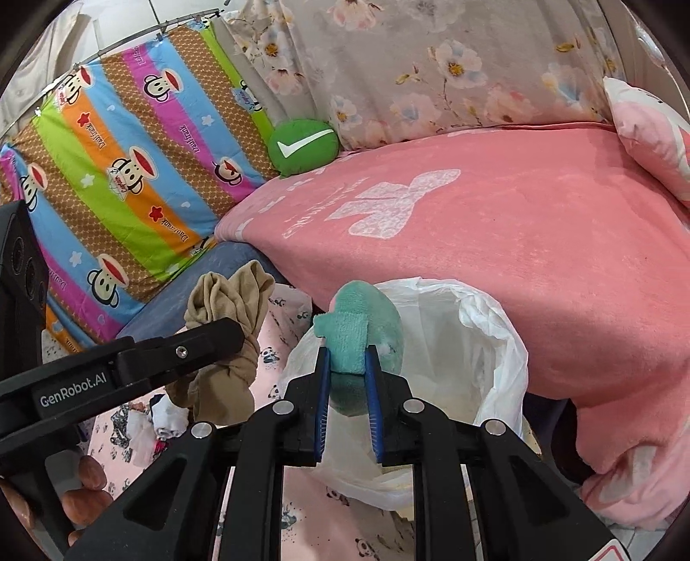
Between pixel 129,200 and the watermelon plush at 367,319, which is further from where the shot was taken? pixel 129,200
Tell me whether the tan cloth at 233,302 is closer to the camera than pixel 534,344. yes
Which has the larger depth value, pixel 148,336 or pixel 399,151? pixel 399,151
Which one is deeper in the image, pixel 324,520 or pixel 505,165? pixel 505,165
